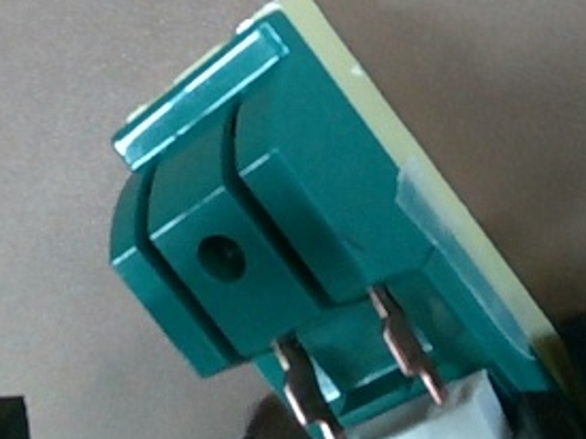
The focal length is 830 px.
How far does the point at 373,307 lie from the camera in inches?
5.79

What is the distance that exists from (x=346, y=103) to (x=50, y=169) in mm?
86

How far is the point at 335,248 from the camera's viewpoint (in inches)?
5.30

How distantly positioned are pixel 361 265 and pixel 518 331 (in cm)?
4.0

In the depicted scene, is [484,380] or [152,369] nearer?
[484,380]

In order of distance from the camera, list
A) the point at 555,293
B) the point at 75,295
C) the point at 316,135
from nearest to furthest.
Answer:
the point at 316,135, the point at 555,293, the point at 75,295

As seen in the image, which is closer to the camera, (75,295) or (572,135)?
(572,135)

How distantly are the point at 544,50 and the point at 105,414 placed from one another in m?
0.149

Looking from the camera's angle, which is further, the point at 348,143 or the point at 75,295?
the point at 75,295

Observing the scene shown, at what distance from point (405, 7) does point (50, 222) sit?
0.347 ft

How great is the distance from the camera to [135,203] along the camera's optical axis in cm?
15.0

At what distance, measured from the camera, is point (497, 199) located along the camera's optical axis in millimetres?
167

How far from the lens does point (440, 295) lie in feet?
0.485

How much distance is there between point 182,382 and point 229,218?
92 mm

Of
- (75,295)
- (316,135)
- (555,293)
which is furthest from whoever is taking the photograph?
(75,295)

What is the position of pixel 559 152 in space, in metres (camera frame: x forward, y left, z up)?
(0.159, -0.052, 0.013)

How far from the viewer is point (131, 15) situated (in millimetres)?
178

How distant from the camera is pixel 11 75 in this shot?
0.195 m

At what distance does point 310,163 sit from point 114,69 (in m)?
0.070

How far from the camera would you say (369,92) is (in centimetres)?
16.0

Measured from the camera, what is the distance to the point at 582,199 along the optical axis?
0.528 ft

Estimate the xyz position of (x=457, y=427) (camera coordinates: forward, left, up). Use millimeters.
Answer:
(141, -27, -34)

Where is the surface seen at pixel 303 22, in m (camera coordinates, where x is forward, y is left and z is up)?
(0.154, -0.002, 0.038)
